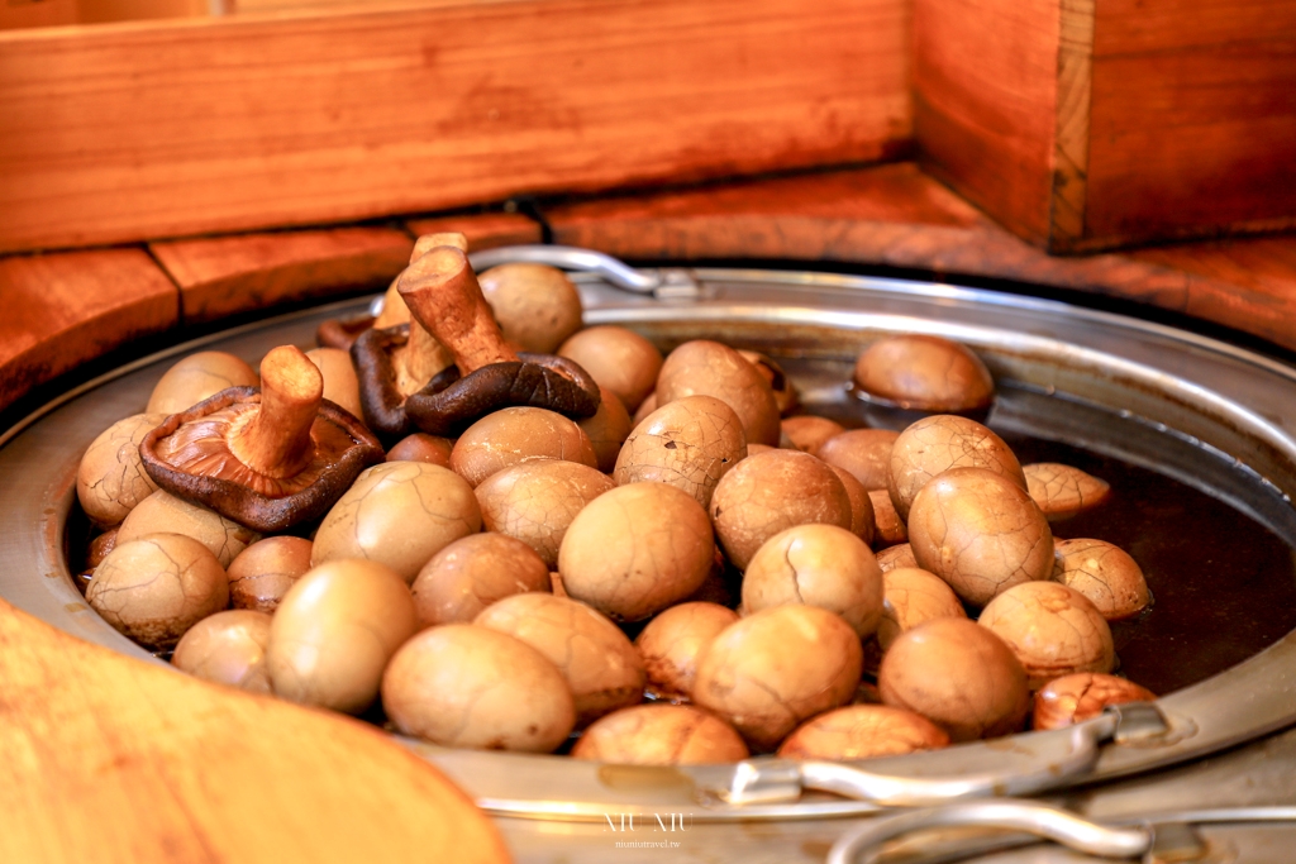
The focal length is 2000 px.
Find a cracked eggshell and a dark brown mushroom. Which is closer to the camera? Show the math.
Cracked eggshell: at (477, 692), depth ≈ 53.2 cm
Dark brown mushroom: at (262, 447), depth ≈ 64.7 cm
Comparison: 53.2 < 64.7
Answer: cracked eggshell
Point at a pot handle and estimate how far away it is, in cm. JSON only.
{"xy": [942, 788], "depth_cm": 50.1}
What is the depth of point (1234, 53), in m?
0.788
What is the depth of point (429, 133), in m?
0.884
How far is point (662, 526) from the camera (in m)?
0.598
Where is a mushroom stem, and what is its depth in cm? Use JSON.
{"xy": [281, 416], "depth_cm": 63.5}
